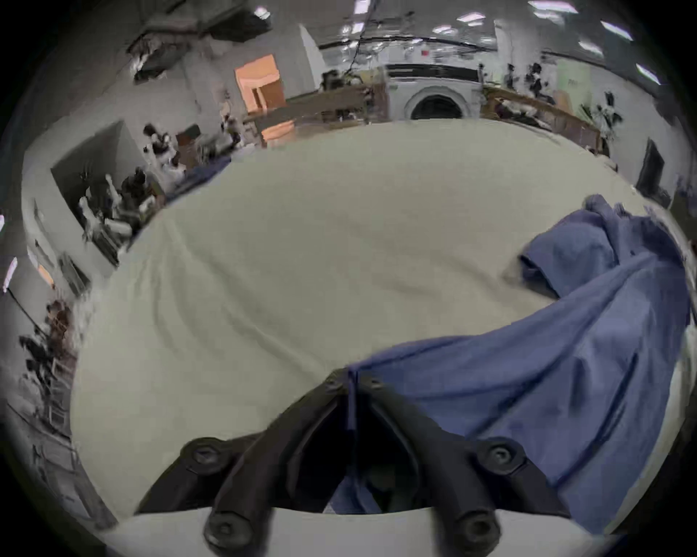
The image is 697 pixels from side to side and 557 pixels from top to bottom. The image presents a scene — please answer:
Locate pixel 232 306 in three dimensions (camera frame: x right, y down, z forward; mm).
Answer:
(-115, 28, 183)

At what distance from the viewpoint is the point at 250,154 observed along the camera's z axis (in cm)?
68.7

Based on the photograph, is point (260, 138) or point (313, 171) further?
point (260, 138)

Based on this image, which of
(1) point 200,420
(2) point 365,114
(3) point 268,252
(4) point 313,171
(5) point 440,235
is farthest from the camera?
(2) point 365,114

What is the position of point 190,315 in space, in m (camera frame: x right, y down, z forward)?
(-0.180, 0.041, 0.188)

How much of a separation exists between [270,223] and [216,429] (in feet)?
0.801

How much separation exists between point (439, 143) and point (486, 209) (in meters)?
0.287

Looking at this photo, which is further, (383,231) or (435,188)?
(435,188)

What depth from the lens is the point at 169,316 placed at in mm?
194

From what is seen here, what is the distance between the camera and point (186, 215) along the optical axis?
0.396 meters

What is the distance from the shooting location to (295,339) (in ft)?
0.495

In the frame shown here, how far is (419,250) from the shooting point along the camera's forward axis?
181mm

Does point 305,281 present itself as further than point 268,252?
No

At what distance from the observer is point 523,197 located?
0.689ft

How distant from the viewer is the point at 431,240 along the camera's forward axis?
0.187m

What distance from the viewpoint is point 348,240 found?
0.681 feet

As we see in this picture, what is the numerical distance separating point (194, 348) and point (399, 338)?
19.1cm

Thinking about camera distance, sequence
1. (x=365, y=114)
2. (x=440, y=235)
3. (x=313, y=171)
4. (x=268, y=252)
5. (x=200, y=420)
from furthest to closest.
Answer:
(x=365, y=114), (x=313, y=171), (x=268, y=252), (x=440, y=235), (x=200, y=420)

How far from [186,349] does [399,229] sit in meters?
0.254

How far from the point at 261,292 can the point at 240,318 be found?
3.2 centimetres

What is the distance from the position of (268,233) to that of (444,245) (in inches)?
8.04

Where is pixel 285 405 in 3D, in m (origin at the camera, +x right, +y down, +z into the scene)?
(-0.044, 0.087, 0.121)

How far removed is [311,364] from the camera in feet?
0.448
